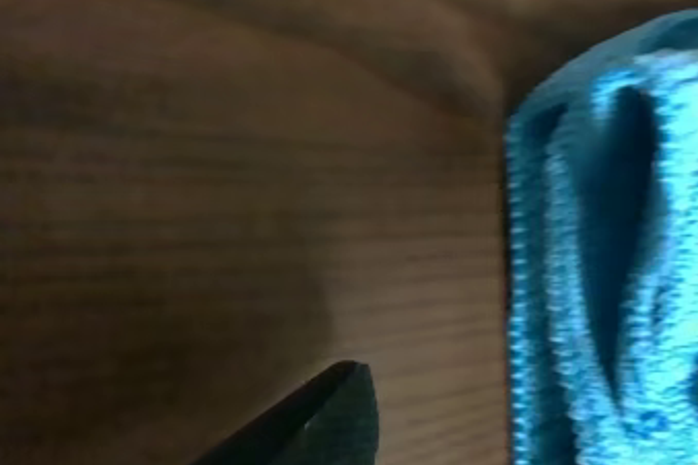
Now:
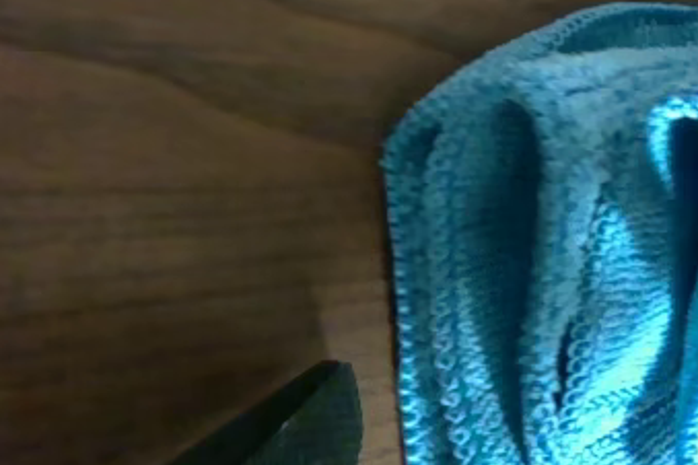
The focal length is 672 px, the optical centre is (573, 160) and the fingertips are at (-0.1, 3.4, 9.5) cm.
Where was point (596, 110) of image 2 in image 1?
out of view
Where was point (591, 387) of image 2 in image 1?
[677, 334]
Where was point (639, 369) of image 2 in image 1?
out of view
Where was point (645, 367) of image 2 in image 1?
out of view
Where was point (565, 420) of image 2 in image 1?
[655, 360]
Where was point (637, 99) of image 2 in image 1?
out of view
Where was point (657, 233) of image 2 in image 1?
out of view
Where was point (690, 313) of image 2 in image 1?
out of view
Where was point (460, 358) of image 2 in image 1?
[567, 303]
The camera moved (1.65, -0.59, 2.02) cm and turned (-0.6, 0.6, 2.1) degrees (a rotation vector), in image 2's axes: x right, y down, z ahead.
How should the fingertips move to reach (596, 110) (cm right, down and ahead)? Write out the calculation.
In image 1: out of view, so can't triangulate
Estimated depth ≈ 9.9 cm
Right of the camera = (x - centre x) × depth / focal length = (596 - 573) × 9.9 / 672 = 0.3 cm
Down from the camera = (y - centre y) × depth / focal length = (110 - 160) × 9.9 / 672 = -0.7 cm
From the fingertips = (right, down, depth) - fingertips = (0.3, -0.7, 9.9) - (-0.1, 3.4, 9.5) = (0.4, -4.1, 0.4) cm
Between the fingers? no
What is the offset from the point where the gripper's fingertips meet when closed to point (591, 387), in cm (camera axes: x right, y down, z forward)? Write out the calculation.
In image 1: (677, 334)
Lens distortion: small
Corrected for the turn = (677, 334) rotated by (0.6, -0.6, -2.1) degrees = (676, 322)
Parallax in x = 676 - 591 = 85 px
Pixels from centre = 676 - 573 = 103 px
Depth = (focal length × move right - pixels from centre × move ahead) / parallax = (672 × 1.65 - 103 × 2.02) / 85 = (1108.8 - 208.06) / 85 = 900.74 / 85 = 10.6 cm
Right of the camera = (x - centre x) × depth / focal length = (591 - 573) × 10.6 / 672 = 0.3 cm
Down from the camera = (y - centre y) × depth / focal length = (387 - 160) × 10.6 / 672 = 3.6 cm
From the fingertips = (right, down, depth) - fingertips = (0.3, 3.6, 10.6) - (-0.1, 3.4, 9.5) = (0.4, 0.2, 1.1) cm
Between the fingers? maybe
